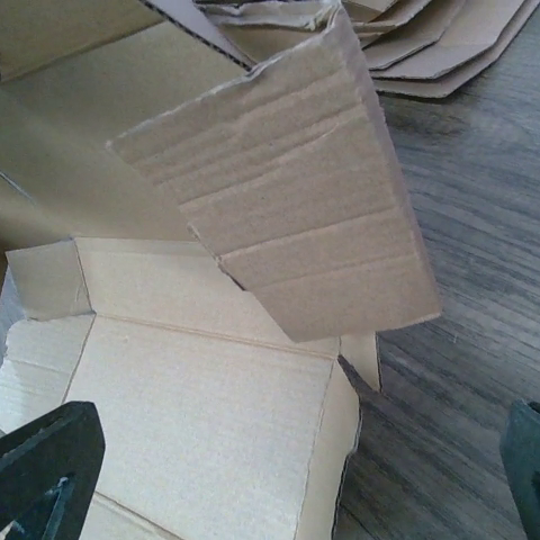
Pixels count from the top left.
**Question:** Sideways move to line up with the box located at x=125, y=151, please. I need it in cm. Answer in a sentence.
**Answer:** To line the gripper up with the box located at x=125, y=151, it needs to move 3.7 cm to the left.

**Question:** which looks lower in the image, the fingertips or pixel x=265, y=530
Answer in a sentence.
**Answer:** Pixel x=265, y=530 is lower in the image.

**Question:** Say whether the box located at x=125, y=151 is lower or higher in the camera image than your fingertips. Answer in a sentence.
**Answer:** In the camera image, the box located at x=125, y=151 appears higher than the fingertips.

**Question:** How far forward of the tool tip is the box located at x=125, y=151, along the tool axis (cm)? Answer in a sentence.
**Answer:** For the fingertips to be even with the box located at x=125, y=151, the arm must advance 2.0 cm.

